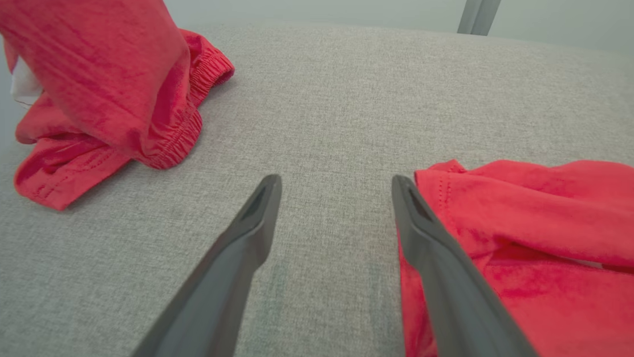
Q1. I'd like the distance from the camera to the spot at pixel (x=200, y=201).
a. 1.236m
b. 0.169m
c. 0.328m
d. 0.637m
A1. b

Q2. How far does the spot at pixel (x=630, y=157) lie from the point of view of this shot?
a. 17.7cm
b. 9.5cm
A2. a

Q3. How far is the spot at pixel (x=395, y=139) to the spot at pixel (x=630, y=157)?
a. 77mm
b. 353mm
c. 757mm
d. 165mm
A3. d

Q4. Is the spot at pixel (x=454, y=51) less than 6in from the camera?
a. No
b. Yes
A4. a

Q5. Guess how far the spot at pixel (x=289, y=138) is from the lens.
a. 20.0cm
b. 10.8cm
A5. a

